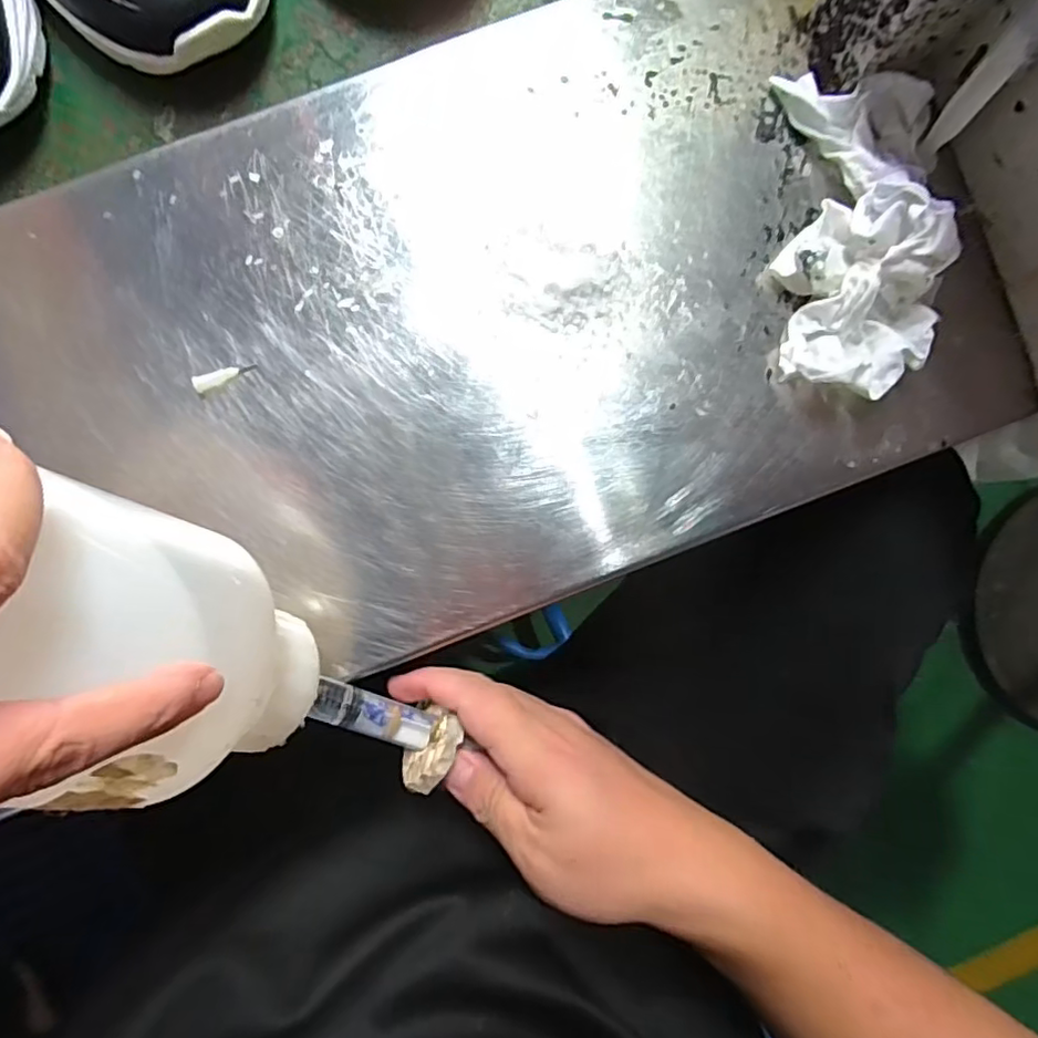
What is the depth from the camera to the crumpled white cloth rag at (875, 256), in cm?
25.6
